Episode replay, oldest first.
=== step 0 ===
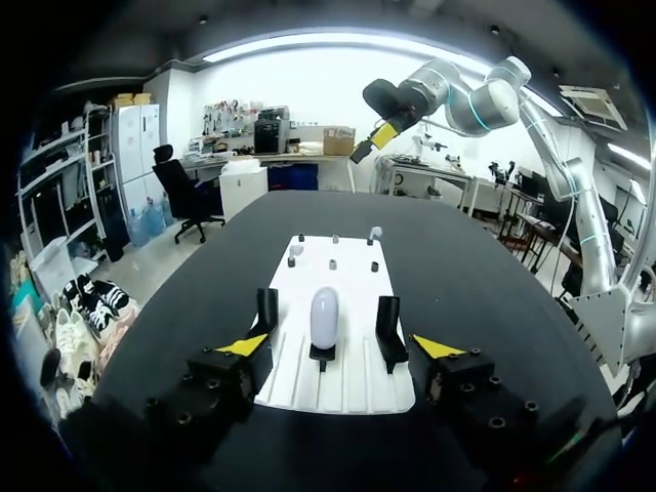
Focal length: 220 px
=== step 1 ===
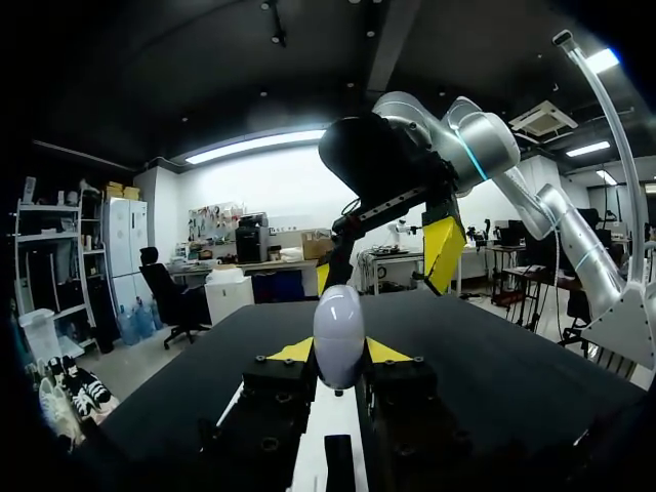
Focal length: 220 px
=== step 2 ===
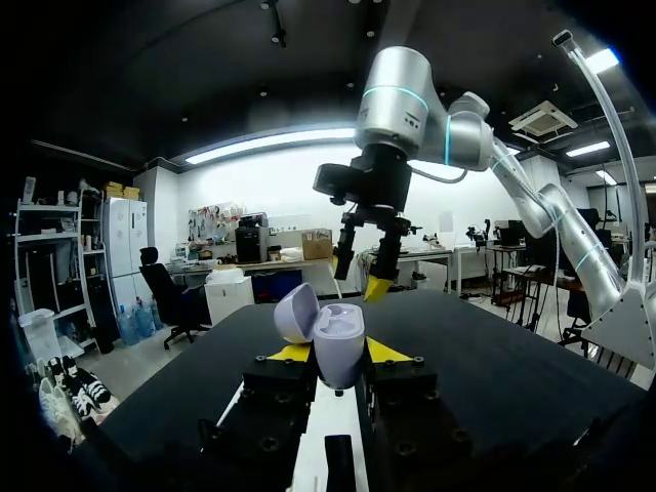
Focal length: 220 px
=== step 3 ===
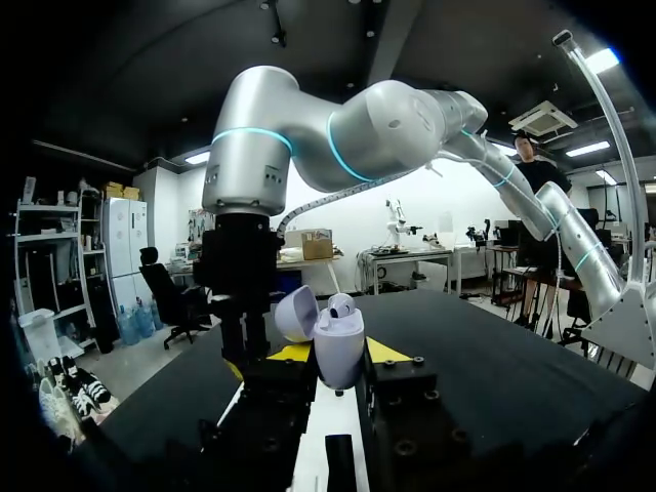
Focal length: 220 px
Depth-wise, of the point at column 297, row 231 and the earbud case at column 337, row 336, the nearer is the earbud case at column 337, row 336.
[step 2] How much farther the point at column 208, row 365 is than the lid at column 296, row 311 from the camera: eight inches.
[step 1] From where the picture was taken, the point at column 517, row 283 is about ninety-nine inches away.
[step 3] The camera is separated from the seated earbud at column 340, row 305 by four inches.
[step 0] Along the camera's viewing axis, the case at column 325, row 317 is six inches out.
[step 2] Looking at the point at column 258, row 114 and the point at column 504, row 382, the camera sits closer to the point at column 504, row 382.
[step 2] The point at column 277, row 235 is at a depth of one hundred sixteen inches.
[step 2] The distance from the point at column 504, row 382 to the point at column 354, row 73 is one hundred twenty-eight inches.
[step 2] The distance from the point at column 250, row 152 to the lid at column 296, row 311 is one hundred forty-six inches.
